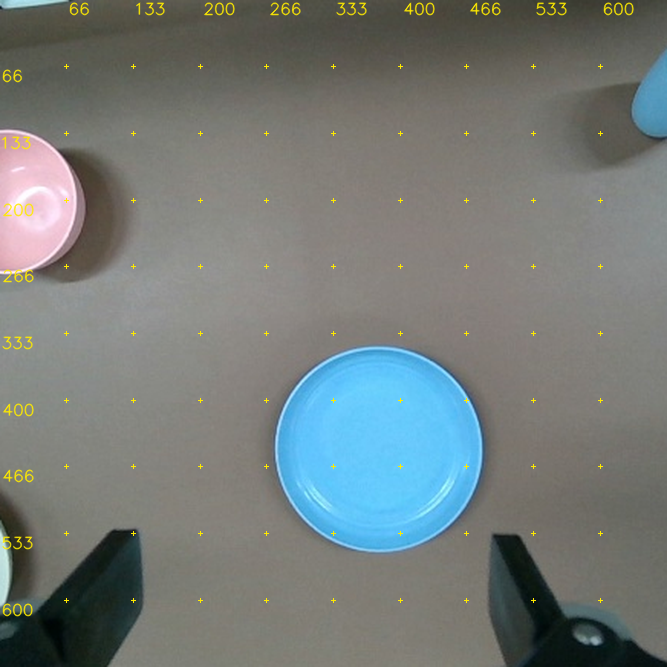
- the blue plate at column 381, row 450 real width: 8.0 inches
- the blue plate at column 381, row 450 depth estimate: 23.0 inches
